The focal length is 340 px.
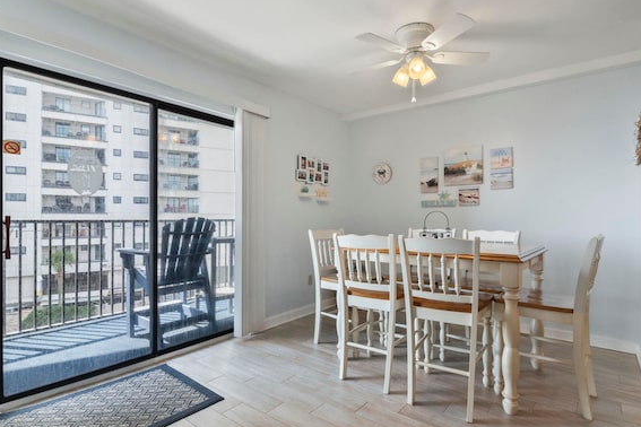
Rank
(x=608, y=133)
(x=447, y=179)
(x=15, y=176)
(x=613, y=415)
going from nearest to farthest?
(x=613, y=415)
(x=15, y=176)
(x=608, y=133)
(x=447, y=179)

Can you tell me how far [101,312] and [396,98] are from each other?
140 inches

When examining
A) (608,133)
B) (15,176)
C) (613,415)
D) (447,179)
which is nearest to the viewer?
(613,415)

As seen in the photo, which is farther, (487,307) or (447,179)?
(447,179)

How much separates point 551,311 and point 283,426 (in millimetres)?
1672

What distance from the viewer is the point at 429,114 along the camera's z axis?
389cm

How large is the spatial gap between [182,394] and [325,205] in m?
2.60

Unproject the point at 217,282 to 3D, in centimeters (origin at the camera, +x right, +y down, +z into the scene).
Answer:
(-99, 67, 328)

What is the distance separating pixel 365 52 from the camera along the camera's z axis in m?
2.81

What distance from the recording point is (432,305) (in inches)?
80.6

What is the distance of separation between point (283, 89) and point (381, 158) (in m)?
1.48

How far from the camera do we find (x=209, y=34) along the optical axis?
2599 millimetres

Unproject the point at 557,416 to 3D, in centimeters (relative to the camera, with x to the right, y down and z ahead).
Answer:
(136, 116, 183)

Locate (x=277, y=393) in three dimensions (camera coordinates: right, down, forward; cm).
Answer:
(-27, 117, 218)

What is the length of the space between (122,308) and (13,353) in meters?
0.67

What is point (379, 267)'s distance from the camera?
2244 mm

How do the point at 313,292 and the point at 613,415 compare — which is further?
the point at 313,292

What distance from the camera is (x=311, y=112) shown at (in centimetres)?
411

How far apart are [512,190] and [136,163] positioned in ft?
11.3

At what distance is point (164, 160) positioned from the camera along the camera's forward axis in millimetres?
2873

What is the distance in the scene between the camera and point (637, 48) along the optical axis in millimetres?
2611

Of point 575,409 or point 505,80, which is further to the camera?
point 505,80

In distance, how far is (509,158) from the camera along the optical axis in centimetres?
332
